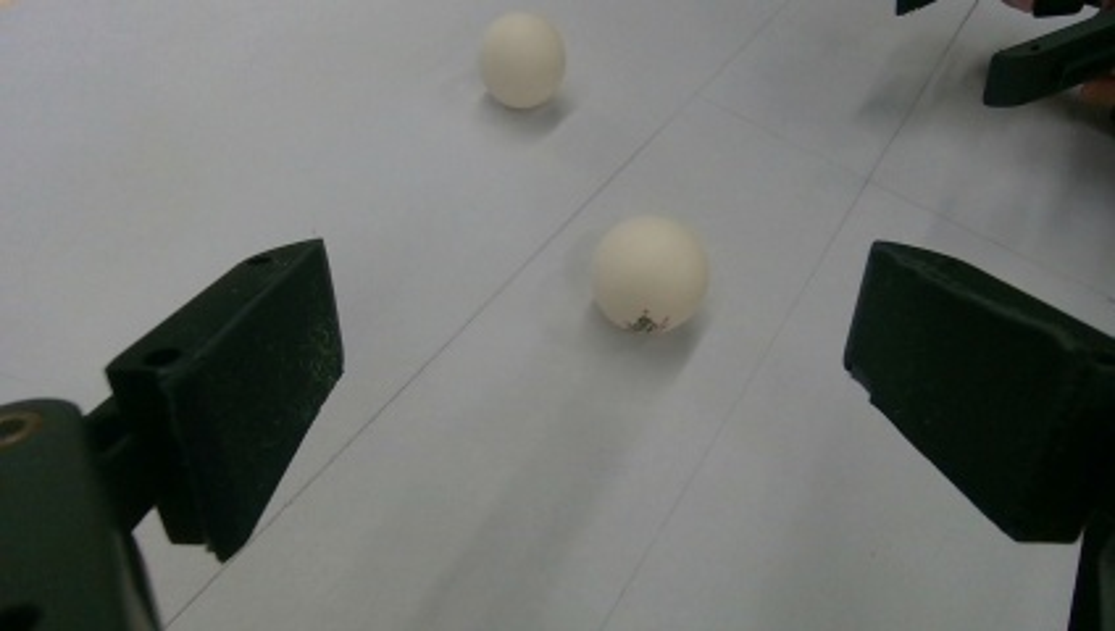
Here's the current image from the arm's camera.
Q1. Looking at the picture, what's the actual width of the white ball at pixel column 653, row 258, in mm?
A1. about 38 mm

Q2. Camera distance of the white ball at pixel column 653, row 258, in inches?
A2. about 7.1 in

